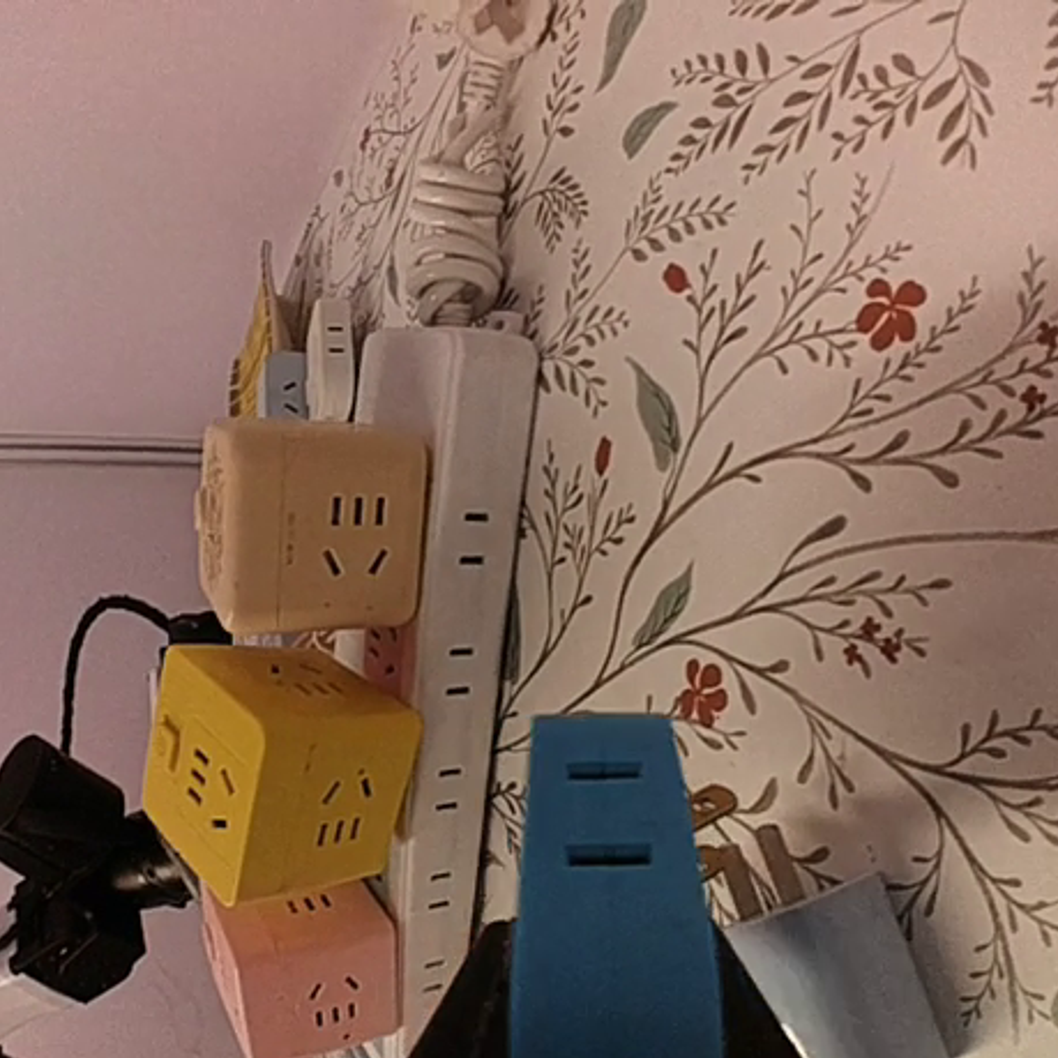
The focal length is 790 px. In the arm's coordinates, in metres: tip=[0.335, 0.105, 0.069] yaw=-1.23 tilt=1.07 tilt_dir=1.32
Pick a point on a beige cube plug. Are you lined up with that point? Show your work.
Beige cube plug: pixel (312, 508)
Going straight down, the gripper lands at: (849, 864)
Gap right in the image ≈ -0.124 m
Gap up in the image ≈ 0.072 m
Image right, in the arm's axes = (cos(yaw), sin(yaw)) = (cos(-1.23), sin(-1.23)) = (0.334, -0.942)
Image up, in the arm's axes = (-sin(yaw), cos(yaw)) = (0.942, 0.334)
Move = gap right · image right + gap up · image up = -0.124 · (0.334, -0.942) + 0.072 · (0.942, 0.334) = (0.026, 0.141) m
Goal = tip + move = (0.335, 0.105) + (0.026, 0.141) = (0.361, 0.246) m
Length of the move = √(0.026² + 0.141²) = 0.143 m
Lined up (within 0.02 m)? 0.143 ≥ 0.02, so no
